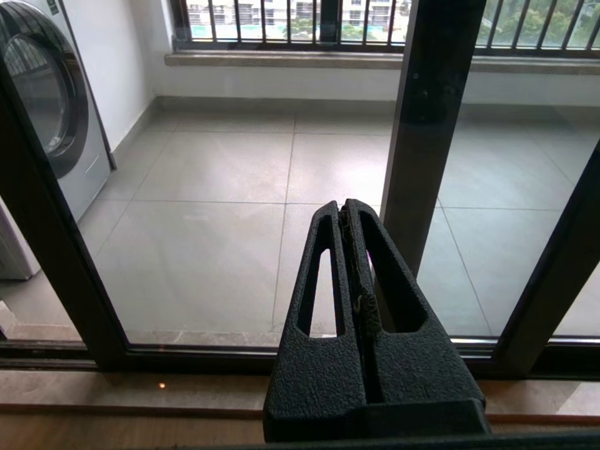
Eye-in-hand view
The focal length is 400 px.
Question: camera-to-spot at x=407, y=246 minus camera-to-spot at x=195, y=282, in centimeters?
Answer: Roughly -46.1 centimeters.

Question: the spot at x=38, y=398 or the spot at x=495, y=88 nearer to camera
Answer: The spot at x=495, y=88.

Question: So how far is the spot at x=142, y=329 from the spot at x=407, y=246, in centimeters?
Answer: Roughly 75.2 centimeters.

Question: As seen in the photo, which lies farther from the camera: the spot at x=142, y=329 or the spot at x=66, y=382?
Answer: The spot at x=142, y=329.

